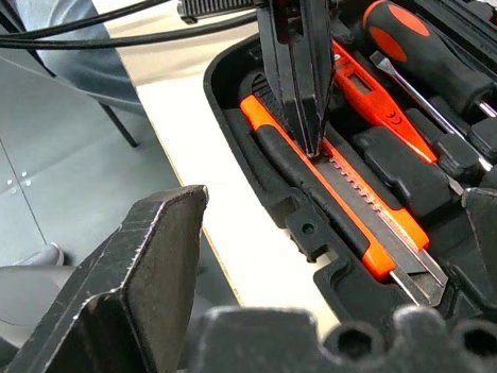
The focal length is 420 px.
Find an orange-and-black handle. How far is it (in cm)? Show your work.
Location: (411, 43)
Edge pixels: (408, 72), (440, 37)
Span in pixels = √((440 - 408)² + (72 - 37)²) = 47 px
Actual span ≈ 2.5 cm
Depth = focal length · actual span / span in pixels = 420 · 2.5 / 47 = 22.3 cm
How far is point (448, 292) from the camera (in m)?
0.167
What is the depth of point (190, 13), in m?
0.210
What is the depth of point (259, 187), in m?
0.186
